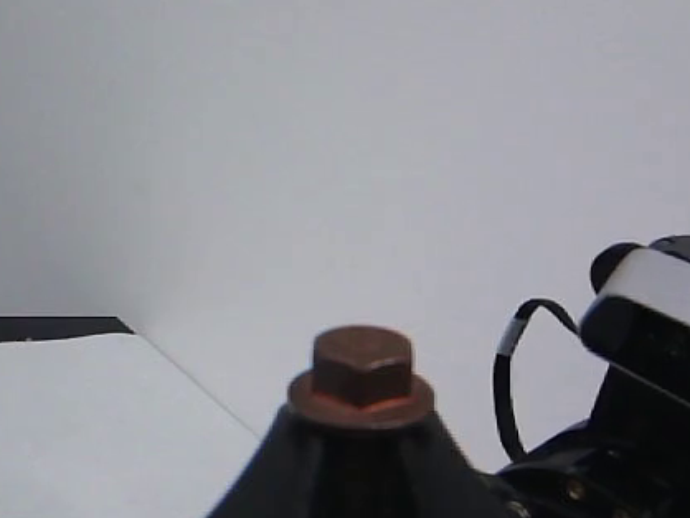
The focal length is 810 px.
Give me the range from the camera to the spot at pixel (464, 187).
685 millimeters.
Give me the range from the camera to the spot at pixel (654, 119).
613 millimeters.
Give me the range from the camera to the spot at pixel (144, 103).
821 millimeters.
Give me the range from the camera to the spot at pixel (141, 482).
636 millimeters.
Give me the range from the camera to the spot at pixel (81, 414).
678 millimeters.
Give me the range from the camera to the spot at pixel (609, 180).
632 millimeters.
